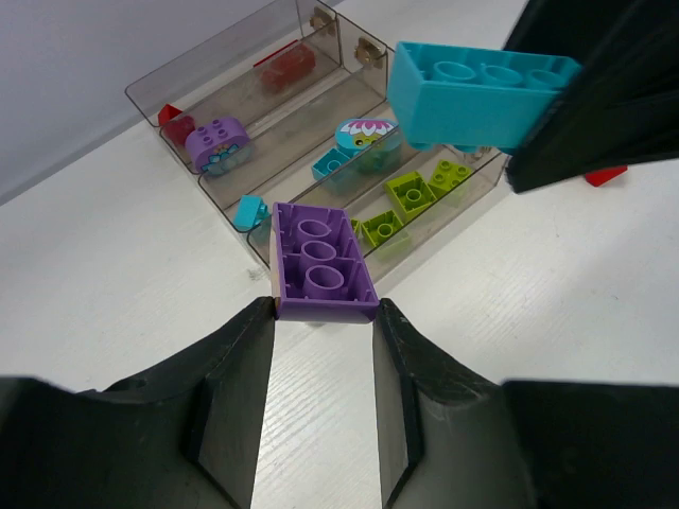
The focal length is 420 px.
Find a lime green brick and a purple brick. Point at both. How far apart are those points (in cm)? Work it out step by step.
Lime green brick: at (408, 191), depth ≈ 37.3 cm
Purple brick: at (215, 138), depth ≈ 40.4 cm
Offset in the image plane ≈ 19.1 cm
Depth offset = 40.4 − 37.3 = 3.1 cm
Total distance = √(offset in the image plane² + depth offset²) = √(19.1² + 3.1²) = 19.3 cm
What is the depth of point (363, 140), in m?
0.390
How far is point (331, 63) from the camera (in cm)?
47.1
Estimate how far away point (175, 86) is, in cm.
46.9
